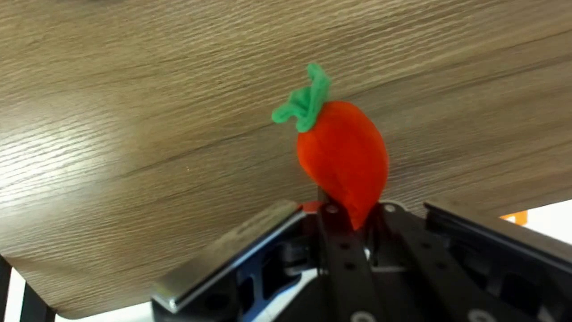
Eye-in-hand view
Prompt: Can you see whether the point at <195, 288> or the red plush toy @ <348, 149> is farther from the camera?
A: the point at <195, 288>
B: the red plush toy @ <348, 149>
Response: B: the red plush toy @ <348, 149>

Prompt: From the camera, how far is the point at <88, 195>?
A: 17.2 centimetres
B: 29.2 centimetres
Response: B: 29.2 centimetres

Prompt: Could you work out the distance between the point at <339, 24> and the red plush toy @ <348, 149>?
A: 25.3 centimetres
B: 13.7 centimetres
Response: B: 13.7 centimetres

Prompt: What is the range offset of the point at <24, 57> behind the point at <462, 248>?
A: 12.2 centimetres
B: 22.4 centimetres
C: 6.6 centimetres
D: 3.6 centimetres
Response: A: 12.2 centimetres

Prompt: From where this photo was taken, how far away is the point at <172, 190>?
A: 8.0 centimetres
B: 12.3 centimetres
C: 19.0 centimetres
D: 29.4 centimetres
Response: D: 29.4 centimetres

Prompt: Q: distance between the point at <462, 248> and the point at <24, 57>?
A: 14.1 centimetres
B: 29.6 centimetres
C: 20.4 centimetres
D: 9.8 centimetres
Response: B: 29.6 centimetres

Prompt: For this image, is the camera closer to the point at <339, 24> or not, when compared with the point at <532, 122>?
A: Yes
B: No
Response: A: Yes

